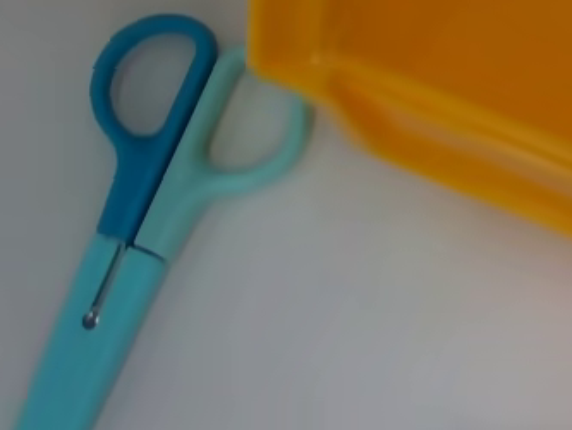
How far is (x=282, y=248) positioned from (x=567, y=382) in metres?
0.065

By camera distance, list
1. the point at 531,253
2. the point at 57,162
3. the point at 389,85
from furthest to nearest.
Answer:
the point at 57,162
the point at 531,253
the point at 389,85

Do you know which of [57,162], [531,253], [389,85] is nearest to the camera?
[389,85]

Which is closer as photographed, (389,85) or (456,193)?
(389,85)

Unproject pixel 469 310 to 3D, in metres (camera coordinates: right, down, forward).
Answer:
(0.038, 0.020, 0.218)

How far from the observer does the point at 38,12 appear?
256mm

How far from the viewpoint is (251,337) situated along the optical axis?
0.228 meters

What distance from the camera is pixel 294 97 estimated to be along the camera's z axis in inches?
9.22

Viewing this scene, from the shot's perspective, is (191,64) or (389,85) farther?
(191,64)

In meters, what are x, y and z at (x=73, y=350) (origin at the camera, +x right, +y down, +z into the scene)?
(-0.047, 0.030, 0.230)

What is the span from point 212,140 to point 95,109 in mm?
29

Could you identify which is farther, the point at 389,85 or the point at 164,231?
the point at 164,231

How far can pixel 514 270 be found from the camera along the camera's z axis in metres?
0.218

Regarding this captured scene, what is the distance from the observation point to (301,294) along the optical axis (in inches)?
8.95

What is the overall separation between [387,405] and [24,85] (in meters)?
0.116

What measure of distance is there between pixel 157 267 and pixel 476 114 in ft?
0.300

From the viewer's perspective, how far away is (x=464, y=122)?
16.7 cm

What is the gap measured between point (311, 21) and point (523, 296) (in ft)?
0.268

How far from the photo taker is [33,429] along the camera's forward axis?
0.752 feet

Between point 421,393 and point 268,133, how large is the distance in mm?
66

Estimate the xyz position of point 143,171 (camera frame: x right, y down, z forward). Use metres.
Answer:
(-0.032, -0.010, 0.235)

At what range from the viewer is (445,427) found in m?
0.214

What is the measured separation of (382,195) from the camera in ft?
0.748
